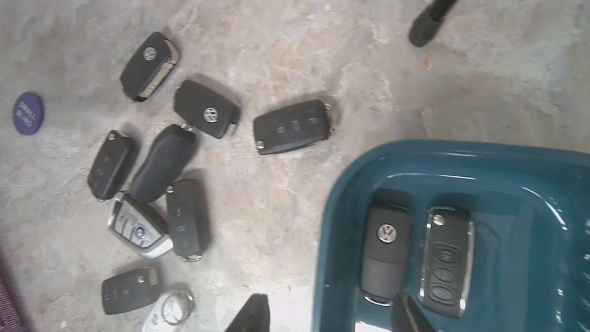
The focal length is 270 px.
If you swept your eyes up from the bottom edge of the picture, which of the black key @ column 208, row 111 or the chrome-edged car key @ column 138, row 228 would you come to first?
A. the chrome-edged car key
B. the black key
A

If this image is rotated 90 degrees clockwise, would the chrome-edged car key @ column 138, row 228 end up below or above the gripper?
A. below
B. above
B

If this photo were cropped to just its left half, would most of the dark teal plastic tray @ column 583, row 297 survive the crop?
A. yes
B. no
B

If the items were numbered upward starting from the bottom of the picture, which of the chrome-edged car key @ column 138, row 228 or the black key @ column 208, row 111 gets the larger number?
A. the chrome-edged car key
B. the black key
B

